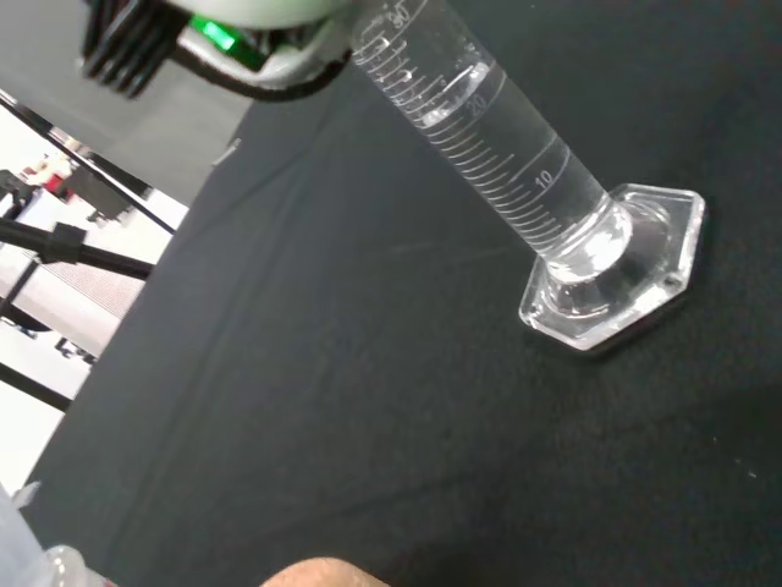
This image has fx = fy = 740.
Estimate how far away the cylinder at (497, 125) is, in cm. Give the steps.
True span ≈ 2.5 cm
Opposite edges: (453, 166), (526, 99)
Span in the image = sqrt((526 - 453)^2 + (166 - 99)^2) = 99 px
Depth = focal length * true span / span in the image = 740 * 2.5 / 99 = 18.7 cm
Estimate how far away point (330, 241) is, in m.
0.42
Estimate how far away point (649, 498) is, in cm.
17.0
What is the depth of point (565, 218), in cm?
20.5
